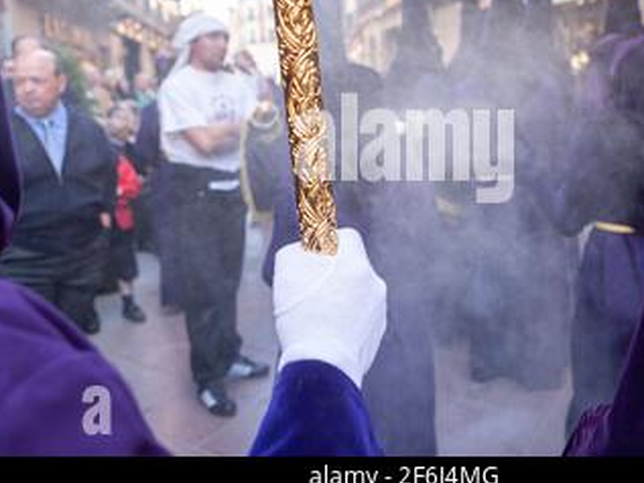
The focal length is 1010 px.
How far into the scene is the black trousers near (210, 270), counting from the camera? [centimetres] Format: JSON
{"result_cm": 446}

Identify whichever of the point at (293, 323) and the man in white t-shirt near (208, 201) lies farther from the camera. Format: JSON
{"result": "man in white t-shirt near (208, 201)"}

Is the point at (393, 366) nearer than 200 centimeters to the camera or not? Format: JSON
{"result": false}

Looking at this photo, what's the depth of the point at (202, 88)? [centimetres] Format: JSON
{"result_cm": 416}

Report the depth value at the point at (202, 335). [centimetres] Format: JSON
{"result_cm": 447}

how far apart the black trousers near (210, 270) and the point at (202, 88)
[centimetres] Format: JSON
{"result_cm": 84}

